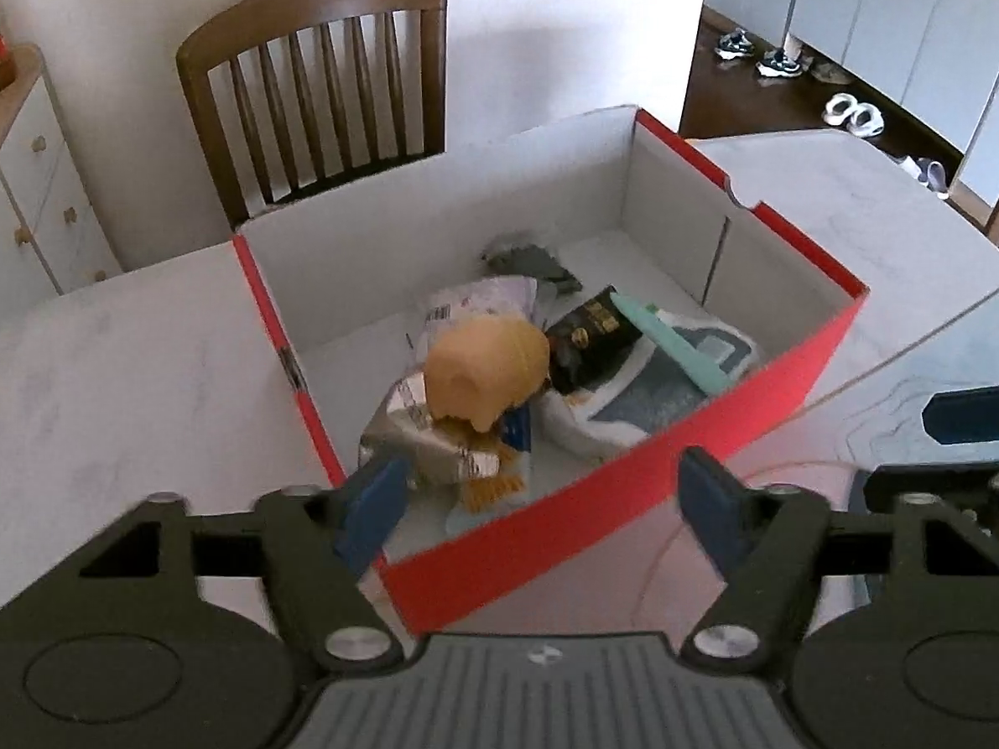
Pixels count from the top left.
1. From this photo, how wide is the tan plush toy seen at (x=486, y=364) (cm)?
Approximately 4.7cm.
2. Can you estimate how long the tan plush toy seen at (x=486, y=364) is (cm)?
Approximately 6.6cm.
